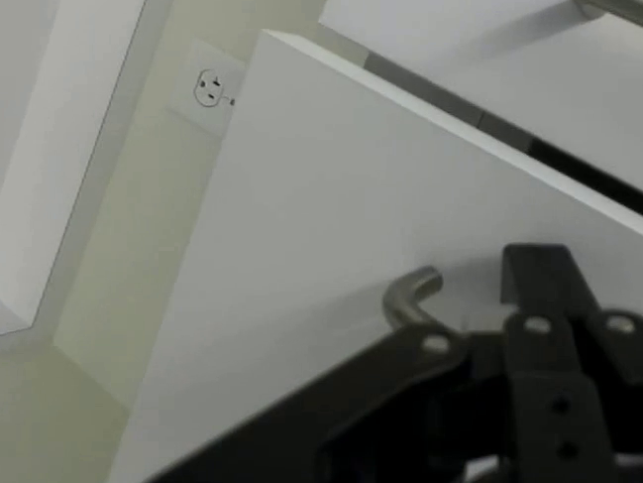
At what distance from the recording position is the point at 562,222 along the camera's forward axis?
16.4 centimetres

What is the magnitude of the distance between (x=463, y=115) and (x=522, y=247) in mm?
59

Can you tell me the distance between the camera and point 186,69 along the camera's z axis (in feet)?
2.329

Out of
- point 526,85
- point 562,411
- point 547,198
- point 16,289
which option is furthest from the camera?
point 16,289

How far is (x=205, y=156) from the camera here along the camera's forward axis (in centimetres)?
71.4

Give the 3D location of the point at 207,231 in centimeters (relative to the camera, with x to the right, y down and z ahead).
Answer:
(-3.2, -0.3, 21.5)

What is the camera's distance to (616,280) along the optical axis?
159 millimetres

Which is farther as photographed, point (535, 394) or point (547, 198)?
point (547, 198)

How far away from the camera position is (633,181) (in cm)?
18.4

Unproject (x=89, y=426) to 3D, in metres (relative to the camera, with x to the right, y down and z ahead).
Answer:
(-0.217, 0.175, 0.726)

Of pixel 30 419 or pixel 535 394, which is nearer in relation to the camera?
pixel 535 394

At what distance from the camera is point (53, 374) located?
77.5 cm

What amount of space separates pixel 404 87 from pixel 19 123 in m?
0.671

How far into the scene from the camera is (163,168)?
0.740m

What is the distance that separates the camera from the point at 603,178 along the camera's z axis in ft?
0.632

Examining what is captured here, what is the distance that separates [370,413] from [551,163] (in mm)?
118

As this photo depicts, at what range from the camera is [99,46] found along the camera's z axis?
74.1 cm

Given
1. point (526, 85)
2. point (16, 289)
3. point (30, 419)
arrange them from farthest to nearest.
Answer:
point (16, 289), point (30, 419), point (526, 85)

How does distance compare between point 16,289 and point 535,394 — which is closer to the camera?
point 535,394

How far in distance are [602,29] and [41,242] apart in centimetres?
73.1

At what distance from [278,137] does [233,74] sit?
1.668 ft

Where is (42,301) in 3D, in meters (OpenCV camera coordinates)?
(-0.294, 0.062, 0.815)

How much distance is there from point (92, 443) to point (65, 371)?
109mm
